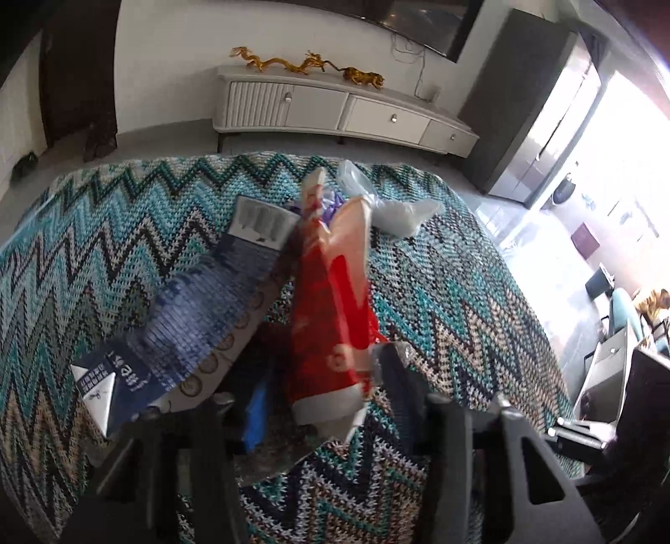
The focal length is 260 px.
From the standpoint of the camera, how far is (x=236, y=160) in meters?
0.234

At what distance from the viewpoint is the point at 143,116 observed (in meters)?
0.883

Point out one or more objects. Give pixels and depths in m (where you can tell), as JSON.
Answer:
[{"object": "red-and-white paper bag", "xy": [330, 293]}, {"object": "flattened dark-blue printed carton", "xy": [197, 310]}, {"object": "white sideboard", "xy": [336, 108], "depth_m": 1.085}]

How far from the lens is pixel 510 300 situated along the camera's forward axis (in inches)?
9.29

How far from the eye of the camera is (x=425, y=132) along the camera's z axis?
1383mm

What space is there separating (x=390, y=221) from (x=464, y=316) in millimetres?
107

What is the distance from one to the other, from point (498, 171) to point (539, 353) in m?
1.889

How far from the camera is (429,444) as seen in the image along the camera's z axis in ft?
0.206

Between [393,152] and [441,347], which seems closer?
[441,347]

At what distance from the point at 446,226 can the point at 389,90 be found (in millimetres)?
1513

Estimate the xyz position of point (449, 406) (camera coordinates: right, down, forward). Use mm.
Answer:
(39, 41, 71)

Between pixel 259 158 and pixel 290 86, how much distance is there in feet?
3.319

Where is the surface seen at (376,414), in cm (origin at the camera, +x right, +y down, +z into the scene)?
(2.7, 7.9, 13.7)

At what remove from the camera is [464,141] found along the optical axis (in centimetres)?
153.4

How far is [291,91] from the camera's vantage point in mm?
927

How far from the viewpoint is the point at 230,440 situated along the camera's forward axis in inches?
2.40

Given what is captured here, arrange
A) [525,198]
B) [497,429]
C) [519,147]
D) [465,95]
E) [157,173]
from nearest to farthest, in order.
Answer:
[497,429]
[157,173]
[519,147]
[465,95]
[525,198]

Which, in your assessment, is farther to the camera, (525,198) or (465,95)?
(525,198)
